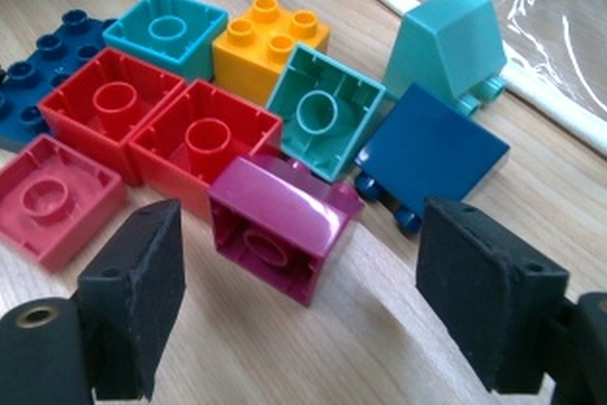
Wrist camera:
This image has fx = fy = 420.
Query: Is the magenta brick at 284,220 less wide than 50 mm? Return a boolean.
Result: true
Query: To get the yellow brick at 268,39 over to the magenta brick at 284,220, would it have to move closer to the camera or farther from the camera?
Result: closer
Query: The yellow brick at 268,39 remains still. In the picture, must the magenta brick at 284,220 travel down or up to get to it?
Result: up
